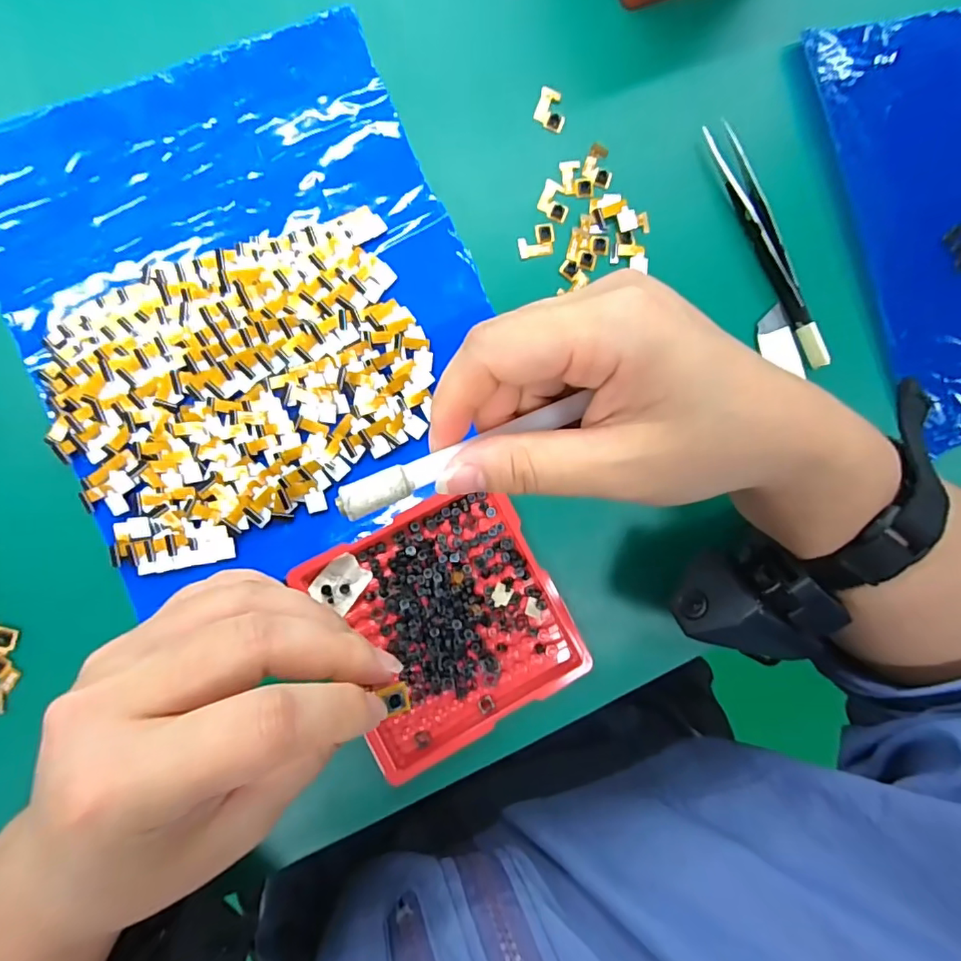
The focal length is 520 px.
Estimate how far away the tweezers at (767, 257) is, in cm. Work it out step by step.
Edge pixels: (706, 126), (815, 370)
Real size across the line of sight ≈ 13.0 cm
Size in the image = √((815 - 706)² + (370 - 126)²) = 267 px
Distance = focal length × real size / size in the image = 520 × 13.0 / 267 = 25.3 cm
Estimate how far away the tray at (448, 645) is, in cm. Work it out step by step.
Edge pixels: (385, 526), (490, 731)
Real size across the line of sight ≈ 10.2 cm
Size in the image = √((490 - 385)² + (731 - 526)²) = 230 px
Distance = focal length × real size / size in the image = 520 × 10.2 / 230 = 23.1 cm
